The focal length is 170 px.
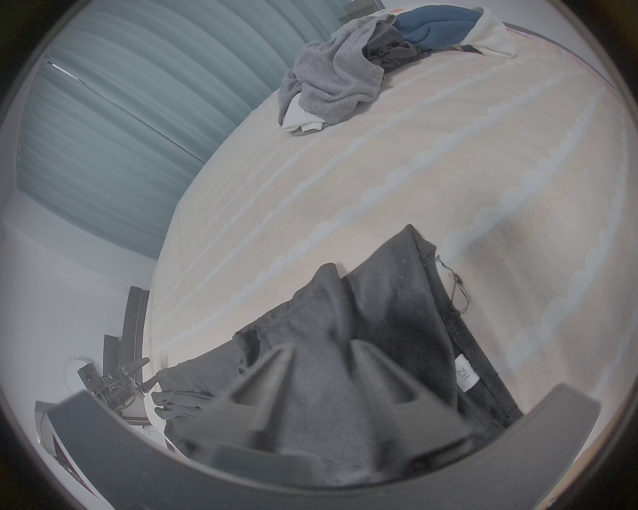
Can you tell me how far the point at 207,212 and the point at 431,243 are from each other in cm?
51.4

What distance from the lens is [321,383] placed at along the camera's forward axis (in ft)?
0.35

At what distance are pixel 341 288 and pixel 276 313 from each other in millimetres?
68

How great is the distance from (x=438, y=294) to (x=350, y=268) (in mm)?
66

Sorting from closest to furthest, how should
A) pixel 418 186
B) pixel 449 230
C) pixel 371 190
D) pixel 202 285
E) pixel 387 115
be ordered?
pixel 449 230
pixel 418 186
pixel 371 190
pixel 387 115
pixel 202 285

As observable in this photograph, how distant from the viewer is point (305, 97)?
0.20m

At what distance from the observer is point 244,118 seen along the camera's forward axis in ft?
3.36

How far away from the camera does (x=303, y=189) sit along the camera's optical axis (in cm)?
20.3

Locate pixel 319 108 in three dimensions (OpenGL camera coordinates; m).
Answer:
(0.001, 0.212, -0.203)

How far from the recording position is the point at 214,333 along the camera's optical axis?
212 millimetres

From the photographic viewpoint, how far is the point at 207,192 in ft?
1.72

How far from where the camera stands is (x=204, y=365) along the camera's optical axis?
199 mm

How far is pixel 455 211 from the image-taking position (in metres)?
0.10

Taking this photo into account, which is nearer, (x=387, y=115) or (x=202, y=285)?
(x=387, y=115)

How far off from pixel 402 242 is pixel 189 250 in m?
0.51

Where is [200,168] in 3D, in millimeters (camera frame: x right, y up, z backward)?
(-1036, 758, -1225)

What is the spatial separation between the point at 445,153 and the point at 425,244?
9.4 cm

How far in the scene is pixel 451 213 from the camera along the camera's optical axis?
103mm

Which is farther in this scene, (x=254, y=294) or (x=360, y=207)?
(x=254, y=294)

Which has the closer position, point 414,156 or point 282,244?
point 414,156

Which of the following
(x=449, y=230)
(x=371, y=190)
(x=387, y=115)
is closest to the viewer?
(x=449, y=230)

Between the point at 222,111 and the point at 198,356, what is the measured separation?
1.50 metres

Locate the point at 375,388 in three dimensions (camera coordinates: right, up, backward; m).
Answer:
(0.022, -0.052, -0.056)
